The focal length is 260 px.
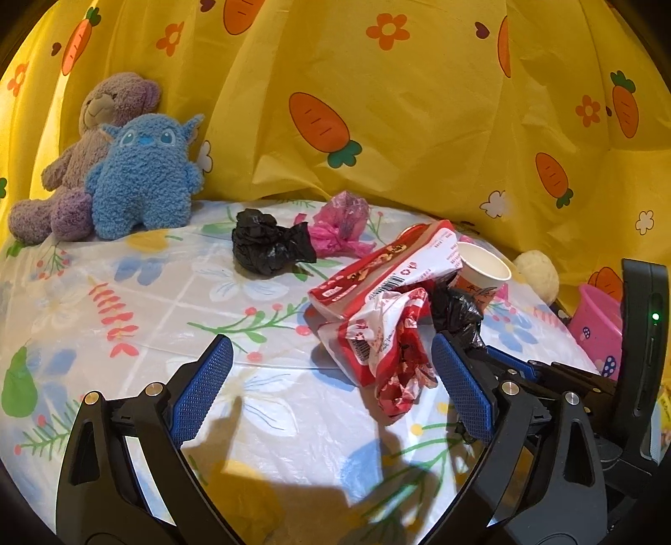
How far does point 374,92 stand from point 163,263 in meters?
0.415

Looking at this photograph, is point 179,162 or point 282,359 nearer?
point 282,359

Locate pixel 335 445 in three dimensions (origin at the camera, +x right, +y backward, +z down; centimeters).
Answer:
(0.2, -13.8, 11.7)

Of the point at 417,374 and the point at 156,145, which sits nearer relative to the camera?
the point at 417,374

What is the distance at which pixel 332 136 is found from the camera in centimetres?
42.1

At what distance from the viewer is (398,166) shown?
416 millimetres

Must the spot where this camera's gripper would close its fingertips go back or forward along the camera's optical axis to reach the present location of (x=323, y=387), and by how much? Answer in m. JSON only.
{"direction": "forward", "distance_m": 0.046}

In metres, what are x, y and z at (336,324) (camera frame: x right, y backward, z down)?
(0.003, -0.176, 0.040)

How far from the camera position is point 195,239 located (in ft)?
0.988

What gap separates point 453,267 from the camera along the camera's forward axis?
7.49 inches

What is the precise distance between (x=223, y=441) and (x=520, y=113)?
0.698 meters

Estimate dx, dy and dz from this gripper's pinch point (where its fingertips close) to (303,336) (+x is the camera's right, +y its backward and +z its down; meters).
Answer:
(-0.025, -0.088, 0.025)

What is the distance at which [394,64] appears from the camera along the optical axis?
0.318 meters

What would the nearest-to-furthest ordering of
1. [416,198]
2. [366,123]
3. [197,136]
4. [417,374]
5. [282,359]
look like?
[417,374]
[282,359]
[197,136]
[366,123]
[416,198]

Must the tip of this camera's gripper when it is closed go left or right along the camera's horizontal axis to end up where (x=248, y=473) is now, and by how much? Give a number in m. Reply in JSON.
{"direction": "left", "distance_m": 0.049}

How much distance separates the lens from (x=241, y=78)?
10.58 inches

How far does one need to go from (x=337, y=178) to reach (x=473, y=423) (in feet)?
1.494

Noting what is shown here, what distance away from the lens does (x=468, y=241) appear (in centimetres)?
43.3

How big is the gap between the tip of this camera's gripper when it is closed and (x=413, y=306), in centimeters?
5.6

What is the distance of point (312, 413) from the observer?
0.156 meters

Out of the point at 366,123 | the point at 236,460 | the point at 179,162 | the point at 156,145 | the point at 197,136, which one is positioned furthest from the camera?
the point at 366,123

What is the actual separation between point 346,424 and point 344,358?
0.163 ft

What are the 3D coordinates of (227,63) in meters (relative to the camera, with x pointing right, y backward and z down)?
(-0.175, -0.297, -0.341)

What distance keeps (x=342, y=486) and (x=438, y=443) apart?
0.254ft

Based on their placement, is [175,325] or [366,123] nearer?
[175,325]

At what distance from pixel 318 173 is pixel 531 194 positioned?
1.666ft

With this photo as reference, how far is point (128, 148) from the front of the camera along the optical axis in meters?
0.248
